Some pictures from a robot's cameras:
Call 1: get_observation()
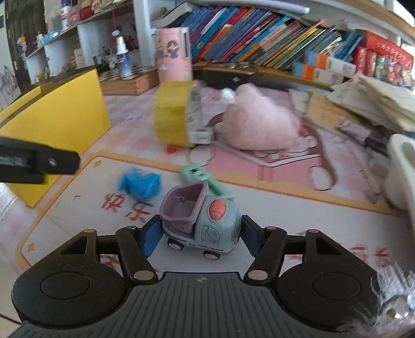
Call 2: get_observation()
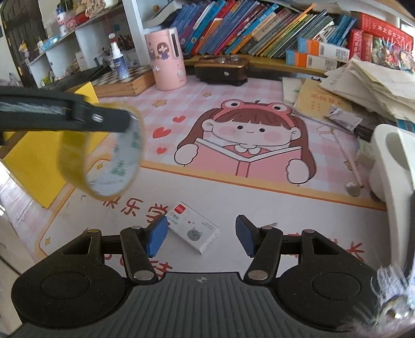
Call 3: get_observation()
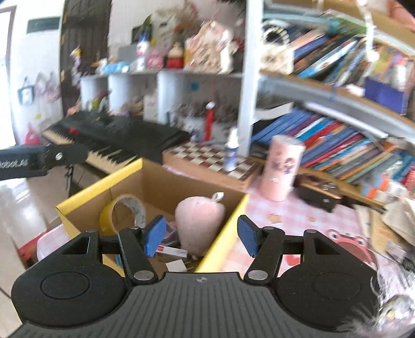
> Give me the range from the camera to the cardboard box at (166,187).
38.7 centimeters
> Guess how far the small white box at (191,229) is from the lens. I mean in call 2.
18.3 centimeters
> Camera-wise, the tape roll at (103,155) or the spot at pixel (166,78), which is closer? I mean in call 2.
the tape roll at (103,155)
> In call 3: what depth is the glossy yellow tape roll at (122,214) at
38.1 centimeters
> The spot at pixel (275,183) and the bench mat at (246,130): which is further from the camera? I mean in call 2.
the bench mat at (246,130)
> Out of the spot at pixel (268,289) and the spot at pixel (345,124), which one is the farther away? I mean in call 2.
the spot at pixel (345,124)
